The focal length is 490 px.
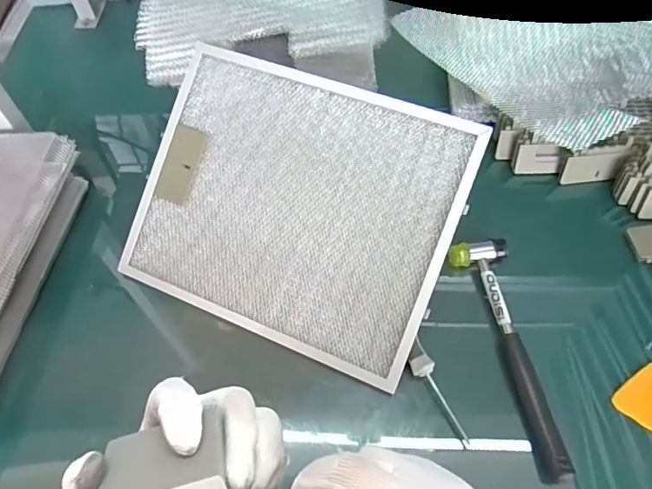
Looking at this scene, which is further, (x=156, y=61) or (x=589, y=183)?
(x=589, y=183)

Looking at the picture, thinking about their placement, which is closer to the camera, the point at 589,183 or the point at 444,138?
the point at 444,138

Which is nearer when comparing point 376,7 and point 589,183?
point 376,7

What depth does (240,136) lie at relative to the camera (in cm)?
53.9

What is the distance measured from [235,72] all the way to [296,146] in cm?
11.0

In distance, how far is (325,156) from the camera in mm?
520

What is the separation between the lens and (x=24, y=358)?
526 mm

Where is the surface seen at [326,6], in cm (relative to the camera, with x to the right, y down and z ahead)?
(0.0, -26.5, 54.2)

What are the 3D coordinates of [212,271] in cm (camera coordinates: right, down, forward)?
(-12.6, 3.0, 53.7)

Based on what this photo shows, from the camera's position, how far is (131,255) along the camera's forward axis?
55.3cm

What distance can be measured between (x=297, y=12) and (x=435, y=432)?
0.468 meters

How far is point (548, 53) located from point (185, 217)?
47.8cm

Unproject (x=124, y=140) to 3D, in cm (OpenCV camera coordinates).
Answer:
(-46.5, -23.9, 109.9)

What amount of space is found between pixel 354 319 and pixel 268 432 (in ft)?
0.793

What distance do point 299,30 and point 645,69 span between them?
1.338 feet

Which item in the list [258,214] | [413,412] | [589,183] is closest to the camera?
[413,412]

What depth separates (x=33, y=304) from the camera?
0.537m

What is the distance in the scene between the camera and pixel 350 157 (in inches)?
20.33

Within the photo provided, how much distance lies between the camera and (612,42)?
61.2 cm

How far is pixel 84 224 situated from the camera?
0.612 m

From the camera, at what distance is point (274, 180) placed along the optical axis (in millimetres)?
528

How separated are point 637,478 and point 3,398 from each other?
910mm

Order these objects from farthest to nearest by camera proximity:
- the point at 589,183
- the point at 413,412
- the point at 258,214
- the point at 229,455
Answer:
1. the point at 589,183
2. the point at 258,214
3. the point at 413,412
4. the point at 229,455
